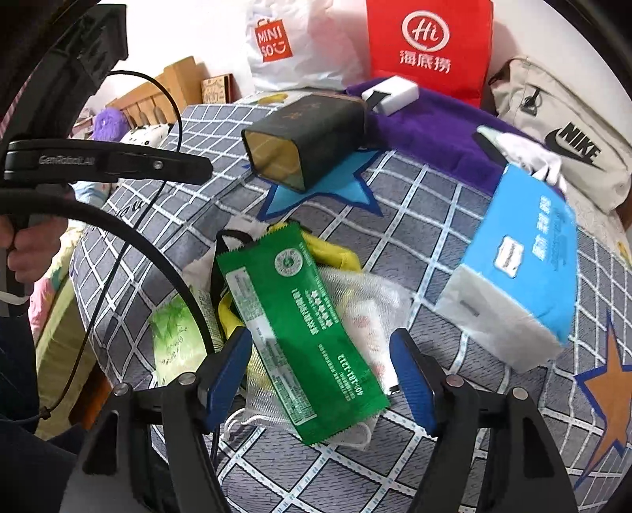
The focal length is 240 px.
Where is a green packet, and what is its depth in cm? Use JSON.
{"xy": [326, 385], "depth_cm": 12.4}
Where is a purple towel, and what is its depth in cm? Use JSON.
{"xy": [433, 129], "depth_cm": 29.0}
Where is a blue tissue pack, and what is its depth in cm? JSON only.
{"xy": [510, 293], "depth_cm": 9.7}
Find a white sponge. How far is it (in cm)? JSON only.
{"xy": [402, 91], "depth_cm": 28.1}
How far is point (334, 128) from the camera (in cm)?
20.7
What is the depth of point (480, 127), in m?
0.281
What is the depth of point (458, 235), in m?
0.189
